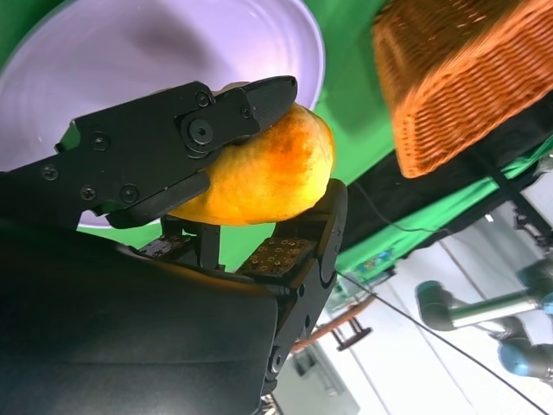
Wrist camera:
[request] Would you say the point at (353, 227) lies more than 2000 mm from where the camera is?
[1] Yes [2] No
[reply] [2] No
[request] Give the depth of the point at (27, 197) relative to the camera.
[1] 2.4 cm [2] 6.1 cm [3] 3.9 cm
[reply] [2] 6.1 cm
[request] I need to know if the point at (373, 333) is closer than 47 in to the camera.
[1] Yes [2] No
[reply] [2] No
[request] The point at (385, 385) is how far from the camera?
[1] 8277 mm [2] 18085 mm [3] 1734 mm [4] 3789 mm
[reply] [3] 1734 mm
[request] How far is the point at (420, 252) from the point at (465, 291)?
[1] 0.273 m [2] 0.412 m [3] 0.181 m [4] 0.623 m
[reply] [1] 0.273 m
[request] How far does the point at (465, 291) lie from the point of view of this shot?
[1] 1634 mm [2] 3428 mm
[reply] [1] 1634 mm
